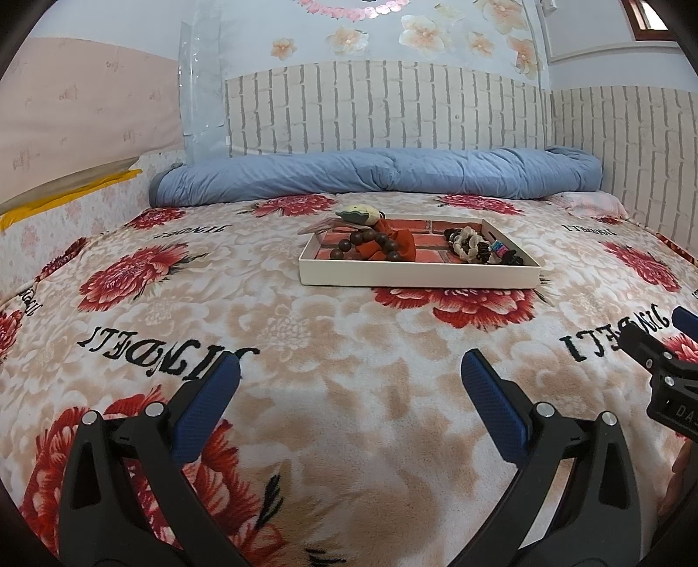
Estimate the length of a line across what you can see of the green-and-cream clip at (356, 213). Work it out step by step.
Actual span ≈ 5.9 cm
Endpoints: (342, 210), (380, 218)
Span in the image = √((380 − 342)² + (218 − 210)²) = 39 px
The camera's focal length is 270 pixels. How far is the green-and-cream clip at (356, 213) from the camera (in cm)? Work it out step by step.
Depth = focal length × actual span ÷ span in the image = 270 × 5.9 ÷ 39 = 40.8 cm
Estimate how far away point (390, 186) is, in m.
0.892
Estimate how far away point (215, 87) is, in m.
1.034
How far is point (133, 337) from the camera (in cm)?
24.0
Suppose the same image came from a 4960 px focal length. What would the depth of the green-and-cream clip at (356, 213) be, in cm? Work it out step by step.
Depth = focal length × actual span ÷ span in the image = 4960 × 5.9 ÷ 39 = 750.4 cm
